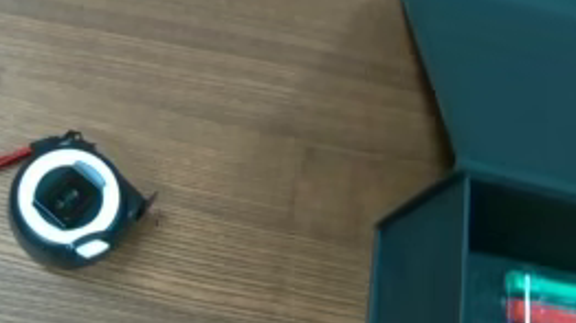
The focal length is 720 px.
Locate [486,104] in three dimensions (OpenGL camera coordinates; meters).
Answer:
(0.090, 0.026, -0.356)

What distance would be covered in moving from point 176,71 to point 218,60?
25 mm

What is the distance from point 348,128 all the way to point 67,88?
0.153 m

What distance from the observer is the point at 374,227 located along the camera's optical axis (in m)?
0.380

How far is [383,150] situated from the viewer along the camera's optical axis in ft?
1.327

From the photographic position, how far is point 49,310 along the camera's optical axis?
317mm

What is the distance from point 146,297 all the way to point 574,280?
0.221 meters

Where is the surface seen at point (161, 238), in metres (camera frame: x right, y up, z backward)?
(-0.063, -0.038, -0.347)

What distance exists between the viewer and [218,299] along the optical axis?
0.344 meters

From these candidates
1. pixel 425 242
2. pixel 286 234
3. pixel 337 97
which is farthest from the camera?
pixel 337 97

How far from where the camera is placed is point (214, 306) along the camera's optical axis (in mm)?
342

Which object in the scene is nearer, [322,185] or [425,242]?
[425,242]

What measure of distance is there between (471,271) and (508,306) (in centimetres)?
2.5

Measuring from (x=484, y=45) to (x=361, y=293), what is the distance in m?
0.149

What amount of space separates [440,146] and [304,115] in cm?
7.8

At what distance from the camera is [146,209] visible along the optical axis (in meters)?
0.335

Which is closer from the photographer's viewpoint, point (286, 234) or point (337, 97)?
point (286, 234)

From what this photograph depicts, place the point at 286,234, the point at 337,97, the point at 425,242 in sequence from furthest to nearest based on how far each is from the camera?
the point at 337,97, the point at 286,234, the point at 425,242

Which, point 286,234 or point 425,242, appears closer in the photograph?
point 425,242

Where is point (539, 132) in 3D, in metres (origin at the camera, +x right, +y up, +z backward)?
(0.111, 0.012, -0.350)

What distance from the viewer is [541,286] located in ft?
1.279

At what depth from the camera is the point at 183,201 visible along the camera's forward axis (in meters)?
0.358

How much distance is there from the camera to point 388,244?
1.203 ft
